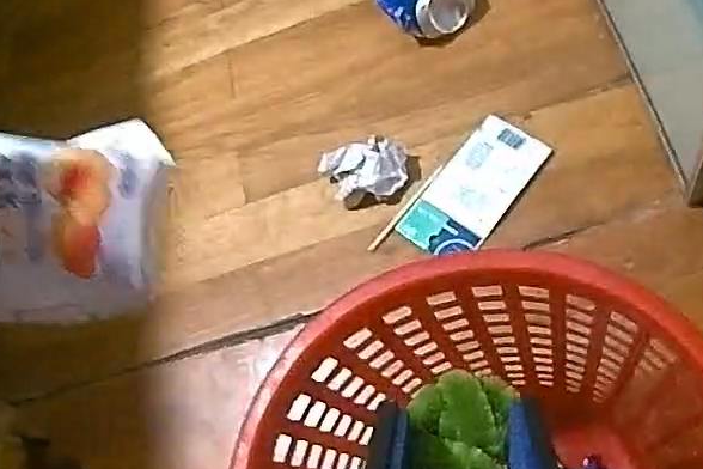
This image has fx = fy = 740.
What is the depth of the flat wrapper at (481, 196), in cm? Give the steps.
Physical size ≈ 7.3 cm
Opposite edges: (445, 165), (504, 216)
Size in pixels = √((504 - 445)² + (216 - 165)²) = 78 px
Depth = focal length × physical size / size in pixels = 740 × 7.3 / 78 = 69.3 cm
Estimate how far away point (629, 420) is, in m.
0.511
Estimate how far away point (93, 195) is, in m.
0.142
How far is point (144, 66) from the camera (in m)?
0.788
